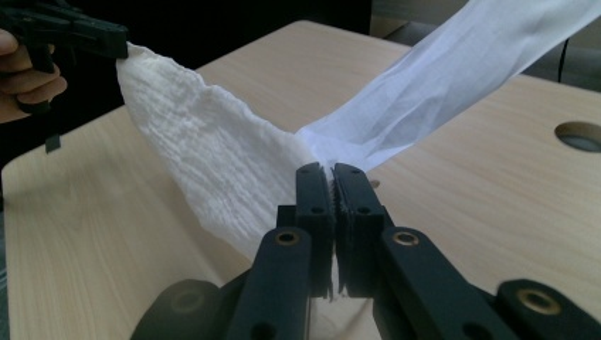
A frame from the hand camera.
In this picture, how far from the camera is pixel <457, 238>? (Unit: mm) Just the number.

253

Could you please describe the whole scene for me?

A gripper in the foreground is holding pale, thin fabric above a light wood-look tabletop. At the left, a hand is holding another dark tool that grips a corner of the fabric, and more of the fabric stretches up towards the top right. The tabletop has a round hole near its right side, and the area behind it is mostly dark.

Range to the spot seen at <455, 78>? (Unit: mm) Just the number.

162

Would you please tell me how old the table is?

I'm sorry, but the table's age can't be told from this photo.

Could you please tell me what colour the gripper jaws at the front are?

Black, or very dark.

